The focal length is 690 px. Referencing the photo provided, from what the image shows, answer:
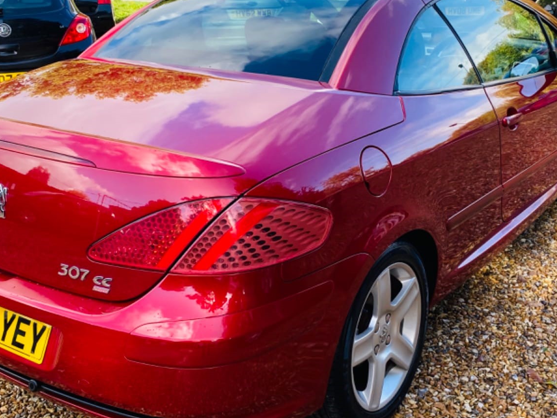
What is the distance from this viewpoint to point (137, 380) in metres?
1.86

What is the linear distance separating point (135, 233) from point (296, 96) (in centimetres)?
69

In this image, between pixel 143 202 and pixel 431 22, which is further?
pixel 431 22

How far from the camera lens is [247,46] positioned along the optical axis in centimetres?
262

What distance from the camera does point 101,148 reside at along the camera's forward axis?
6.29 feet

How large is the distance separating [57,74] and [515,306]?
234 cm

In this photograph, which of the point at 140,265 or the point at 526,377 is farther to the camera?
the point at 526,377

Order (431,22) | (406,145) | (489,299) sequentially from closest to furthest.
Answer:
(406,145)
(431,22)
(489,299)

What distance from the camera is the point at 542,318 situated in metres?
3.26

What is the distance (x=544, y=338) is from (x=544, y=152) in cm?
99

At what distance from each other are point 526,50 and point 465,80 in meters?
0.85

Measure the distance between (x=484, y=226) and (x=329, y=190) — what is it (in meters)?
1.28

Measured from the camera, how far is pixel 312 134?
2026 millimetres

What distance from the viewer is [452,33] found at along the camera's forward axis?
2896 millimetres

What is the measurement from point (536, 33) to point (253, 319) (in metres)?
2.69

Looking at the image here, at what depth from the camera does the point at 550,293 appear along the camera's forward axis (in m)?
3.49

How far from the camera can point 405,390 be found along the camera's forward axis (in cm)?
258

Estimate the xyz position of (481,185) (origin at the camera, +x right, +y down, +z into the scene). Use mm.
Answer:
(855, -97, 2865)

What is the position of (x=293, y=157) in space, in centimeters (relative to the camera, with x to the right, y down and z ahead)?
(4, -15, 193)

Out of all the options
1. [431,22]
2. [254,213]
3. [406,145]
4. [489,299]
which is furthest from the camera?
[489,299]

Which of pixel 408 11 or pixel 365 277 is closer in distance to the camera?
pixel 365 277

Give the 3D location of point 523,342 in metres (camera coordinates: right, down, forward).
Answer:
(1.09, 0.59, 3.06)

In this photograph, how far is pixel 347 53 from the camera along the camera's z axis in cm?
238
